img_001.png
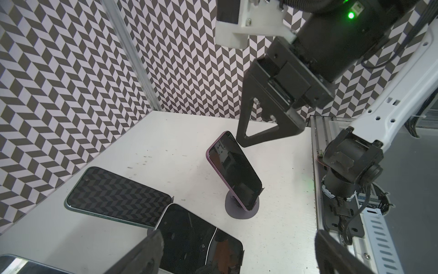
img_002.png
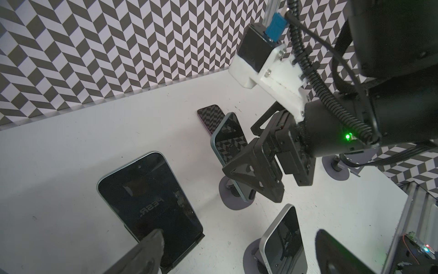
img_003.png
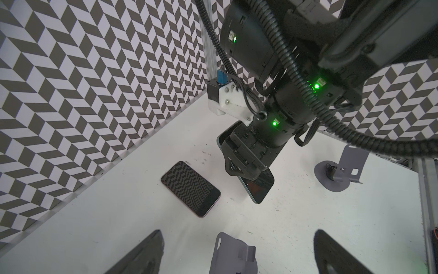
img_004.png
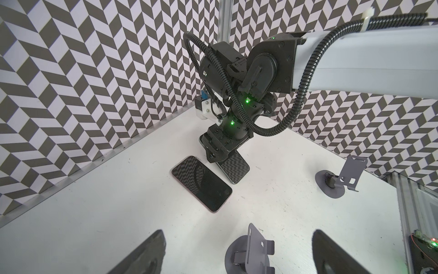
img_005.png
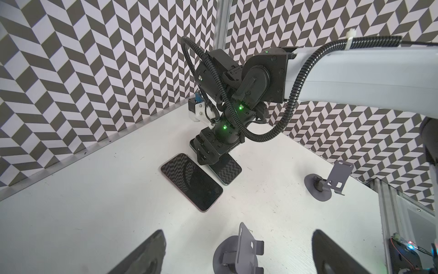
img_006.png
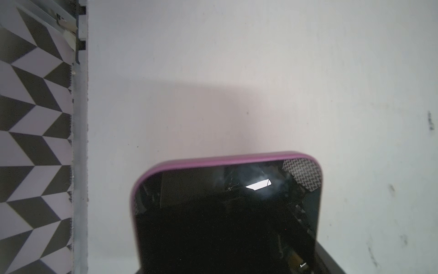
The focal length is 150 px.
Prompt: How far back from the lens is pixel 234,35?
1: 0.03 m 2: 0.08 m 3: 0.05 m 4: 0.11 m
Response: 4

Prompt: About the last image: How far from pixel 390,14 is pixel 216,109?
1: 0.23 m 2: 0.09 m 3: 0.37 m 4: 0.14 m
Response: 4

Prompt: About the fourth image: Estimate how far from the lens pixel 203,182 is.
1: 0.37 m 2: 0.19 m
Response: 1

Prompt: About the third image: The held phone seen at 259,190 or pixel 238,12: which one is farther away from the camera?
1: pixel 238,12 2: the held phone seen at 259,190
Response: 2

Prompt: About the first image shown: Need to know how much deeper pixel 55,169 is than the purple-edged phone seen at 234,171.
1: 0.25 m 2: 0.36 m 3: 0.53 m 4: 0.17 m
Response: 4

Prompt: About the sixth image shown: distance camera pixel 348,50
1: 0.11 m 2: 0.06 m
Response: 1

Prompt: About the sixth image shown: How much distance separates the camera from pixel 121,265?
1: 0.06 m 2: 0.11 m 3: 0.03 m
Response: 2

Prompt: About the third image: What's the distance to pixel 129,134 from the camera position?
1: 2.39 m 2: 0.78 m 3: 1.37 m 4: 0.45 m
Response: 4

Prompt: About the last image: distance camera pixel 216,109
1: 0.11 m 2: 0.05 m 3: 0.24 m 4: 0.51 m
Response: 1

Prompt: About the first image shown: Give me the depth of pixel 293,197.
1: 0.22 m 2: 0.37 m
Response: 2

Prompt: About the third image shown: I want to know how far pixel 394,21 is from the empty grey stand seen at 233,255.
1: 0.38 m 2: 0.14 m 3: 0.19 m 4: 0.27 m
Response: 4

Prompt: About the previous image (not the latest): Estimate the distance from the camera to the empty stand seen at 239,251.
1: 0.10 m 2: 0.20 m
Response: 2

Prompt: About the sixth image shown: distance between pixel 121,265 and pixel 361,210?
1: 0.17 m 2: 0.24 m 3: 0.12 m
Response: 1

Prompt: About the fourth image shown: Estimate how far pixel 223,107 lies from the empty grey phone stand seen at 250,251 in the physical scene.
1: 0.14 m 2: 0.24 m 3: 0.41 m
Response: 2

